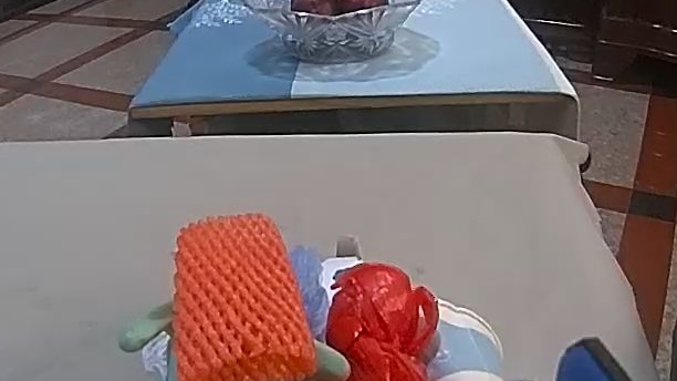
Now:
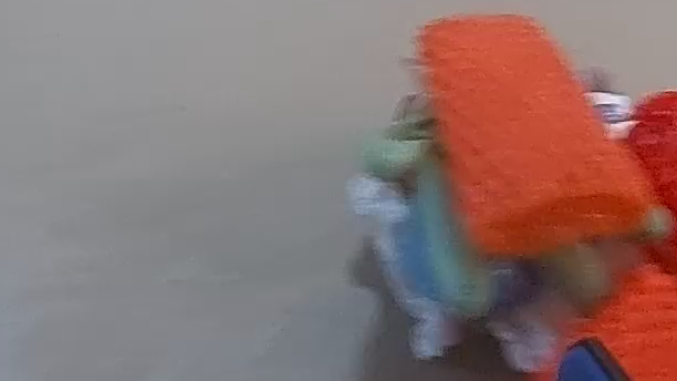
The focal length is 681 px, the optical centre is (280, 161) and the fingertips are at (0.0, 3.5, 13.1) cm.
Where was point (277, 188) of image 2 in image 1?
[101, 352]
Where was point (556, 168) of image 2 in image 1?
[238, 338]
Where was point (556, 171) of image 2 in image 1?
[238, 339]
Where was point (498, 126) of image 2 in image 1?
[207, 309]
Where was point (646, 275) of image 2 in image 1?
out of view
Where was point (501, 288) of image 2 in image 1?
out of view
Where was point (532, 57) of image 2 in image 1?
[253, 249]
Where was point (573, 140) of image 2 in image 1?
[259, 315]
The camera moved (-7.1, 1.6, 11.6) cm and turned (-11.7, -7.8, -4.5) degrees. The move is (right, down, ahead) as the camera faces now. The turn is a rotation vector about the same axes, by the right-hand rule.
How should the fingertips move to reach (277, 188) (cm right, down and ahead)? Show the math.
In image 1: (101, 352)
Lens distortion: too large to triangulate
Estimated depth ≈ 39.1 cm
Right of the camera = (x - centre x) × depth / focal length = (277 - 280) × 39.1 / 681 = -0.2 cm
Down from the camera = (y - centre y) × depth / focal length = (188 - 161) × 39.1 / 681 = 1.6 cm
From the fingertips = (right, down, depth) - fingertips = (-0.2, 1.6, 39.1) - (0.0, 3.5, 13.1) = (-0.2, -1.9, 26.0) cm
Between the fingers? no
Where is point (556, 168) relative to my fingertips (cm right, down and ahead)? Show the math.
In image 1: (238, 338)
Lens distortion: too large to triangulate
Estimated depth ≈ 21.4 cm
Right of the camera ≈ 9.2 cm
Down from the camera ≈ 0.2 cm
From the fingertips = (right, down, depth) - fingertips = (9.2, 0.2, 21.4) - (0.0, 3.5, 13.1) = (9.2, -3.3, 8.3) cm
Between the fingers? no
